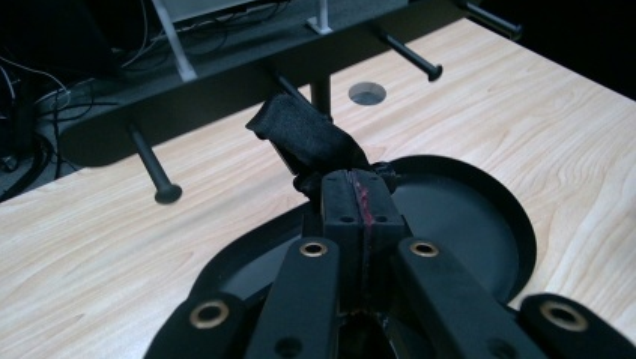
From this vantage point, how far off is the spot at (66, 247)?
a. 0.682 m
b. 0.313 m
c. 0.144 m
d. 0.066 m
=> b
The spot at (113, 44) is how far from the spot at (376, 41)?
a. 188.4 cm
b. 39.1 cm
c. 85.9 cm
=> a
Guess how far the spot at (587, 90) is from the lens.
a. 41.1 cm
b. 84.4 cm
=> a
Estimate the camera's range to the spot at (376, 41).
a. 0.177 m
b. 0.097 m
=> a
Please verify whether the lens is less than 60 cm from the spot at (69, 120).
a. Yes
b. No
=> b
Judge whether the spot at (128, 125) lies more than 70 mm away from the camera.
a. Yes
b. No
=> a
